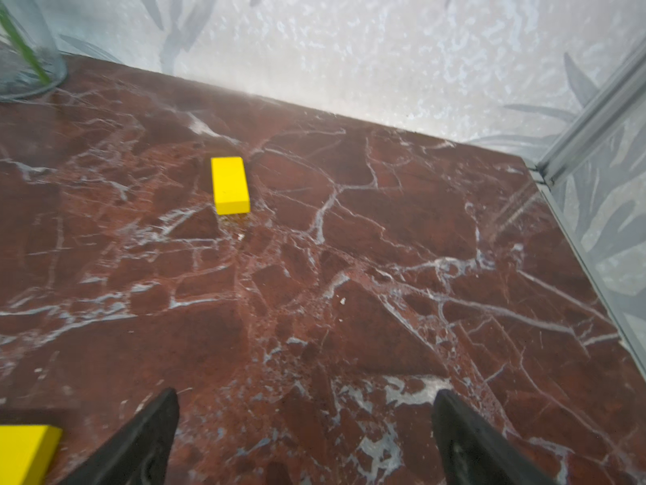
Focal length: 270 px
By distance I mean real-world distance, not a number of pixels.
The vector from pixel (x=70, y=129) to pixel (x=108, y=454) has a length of three hundred forty-seven millimetres.
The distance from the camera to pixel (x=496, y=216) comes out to three hundred twenty-six millimetres.
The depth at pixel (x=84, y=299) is one hundred eighty millimetres.
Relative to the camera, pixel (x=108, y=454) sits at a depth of sixty-two millimetres.
